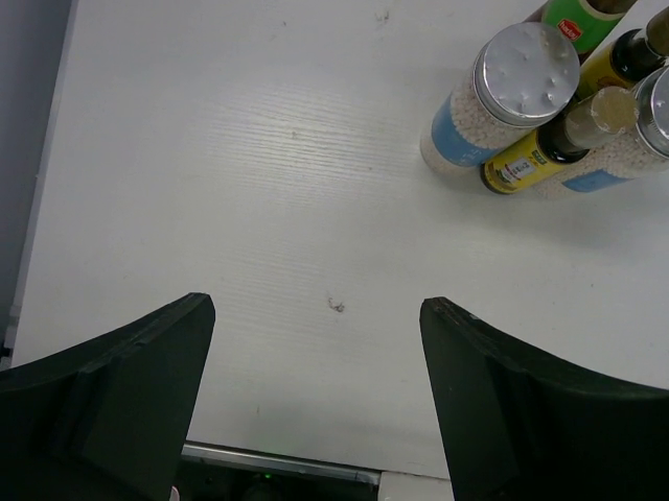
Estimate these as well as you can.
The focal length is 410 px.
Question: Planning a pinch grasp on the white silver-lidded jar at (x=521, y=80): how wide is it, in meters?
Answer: 0.049 meters

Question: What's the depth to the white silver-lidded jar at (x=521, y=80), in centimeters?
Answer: 22.3 centimeters

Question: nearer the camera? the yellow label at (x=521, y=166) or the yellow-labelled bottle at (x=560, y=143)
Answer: The yellow-labelled bottle

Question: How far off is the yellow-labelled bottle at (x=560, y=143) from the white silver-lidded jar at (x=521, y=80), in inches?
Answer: 2.3 inches

